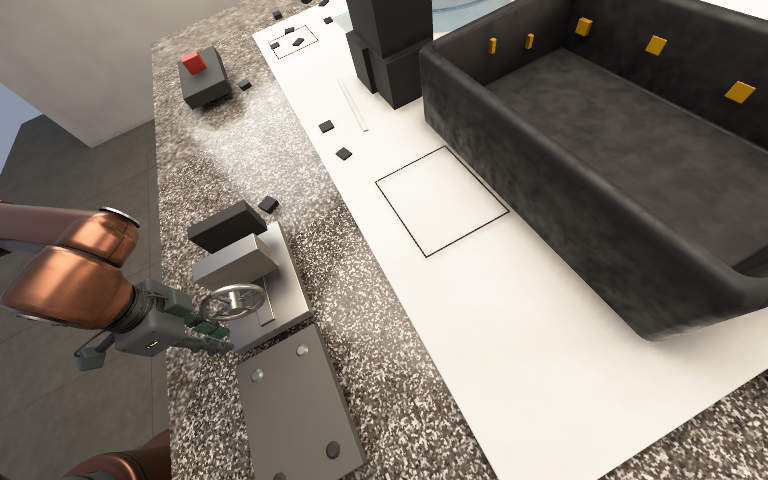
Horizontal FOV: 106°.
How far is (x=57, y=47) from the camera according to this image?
2.139m

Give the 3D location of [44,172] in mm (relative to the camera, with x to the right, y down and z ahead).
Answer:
(-3102, -617, 2638)

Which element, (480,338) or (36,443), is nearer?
(480,338)

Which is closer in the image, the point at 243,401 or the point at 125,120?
the point at 243,401

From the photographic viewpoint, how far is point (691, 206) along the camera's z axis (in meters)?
0.580

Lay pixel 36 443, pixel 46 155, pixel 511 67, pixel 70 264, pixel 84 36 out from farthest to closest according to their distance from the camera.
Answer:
pixel 46 155
pixel 84 36
pixel 36 443
pixel 511 67
pixel 70 264

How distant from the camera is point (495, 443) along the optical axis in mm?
476

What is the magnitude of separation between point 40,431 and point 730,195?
2.723m

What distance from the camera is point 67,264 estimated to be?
1.045ft

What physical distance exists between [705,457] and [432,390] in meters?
0.408

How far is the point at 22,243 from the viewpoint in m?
0.371

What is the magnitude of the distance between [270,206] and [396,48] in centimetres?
58.4

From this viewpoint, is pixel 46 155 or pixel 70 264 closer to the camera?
pixel 70 264

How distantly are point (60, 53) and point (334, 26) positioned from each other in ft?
7.842

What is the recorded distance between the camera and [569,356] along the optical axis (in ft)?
1.692

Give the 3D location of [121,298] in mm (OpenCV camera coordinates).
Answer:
(-335, 75, 368)

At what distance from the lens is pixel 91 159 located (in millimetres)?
2590

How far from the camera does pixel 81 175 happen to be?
2.491 m

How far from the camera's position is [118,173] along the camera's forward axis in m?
2.396

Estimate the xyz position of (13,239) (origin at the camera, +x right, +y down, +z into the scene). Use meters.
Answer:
(-0.469, -0.001, 0.366)

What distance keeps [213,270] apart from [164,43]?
1.888 m

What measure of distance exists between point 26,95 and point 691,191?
12.917 feet

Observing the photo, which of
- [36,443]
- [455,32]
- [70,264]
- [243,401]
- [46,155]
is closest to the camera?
[70,264]
